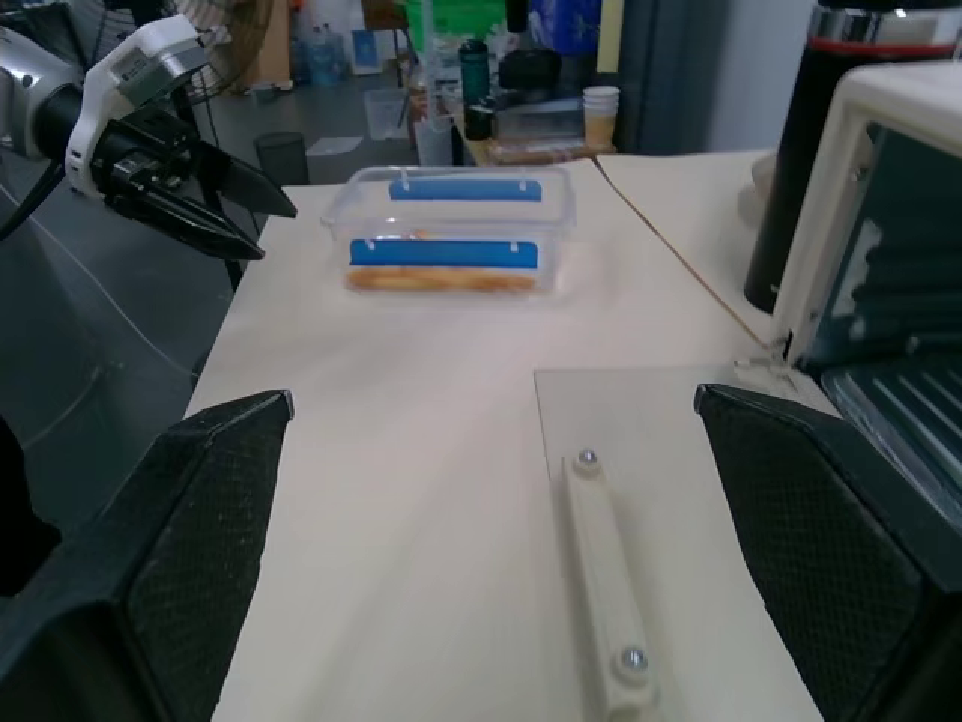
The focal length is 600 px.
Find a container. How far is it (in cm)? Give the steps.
Location: (412, 229)
Edges: (331, 230), (568, 230)
Span in pixels = 568 - 331 = 237 px
Real span ≈ 18.5 cm
Distance from the camera = focal length * real span / span in pixels = 600 * 18.5 / 237 = 46.8 cm
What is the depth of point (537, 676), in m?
0.23
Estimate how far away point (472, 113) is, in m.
1.21
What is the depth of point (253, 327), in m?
0.47
